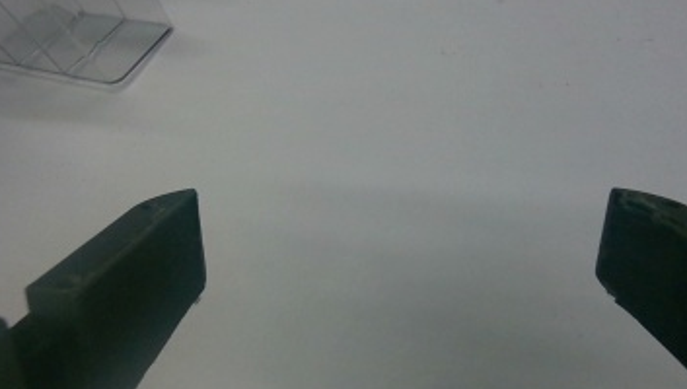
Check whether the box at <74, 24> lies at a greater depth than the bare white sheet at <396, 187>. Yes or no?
Yes

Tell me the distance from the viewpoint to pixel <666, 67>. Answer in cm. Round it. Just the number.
19

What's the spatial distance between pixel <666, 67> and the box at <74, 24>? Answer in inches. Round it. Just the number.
14

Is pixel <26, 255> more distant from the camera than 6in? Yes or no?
Yes

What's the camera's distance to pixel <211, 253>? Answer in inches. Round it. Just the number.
7

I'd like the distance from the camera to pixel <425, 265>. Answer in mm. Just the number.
163

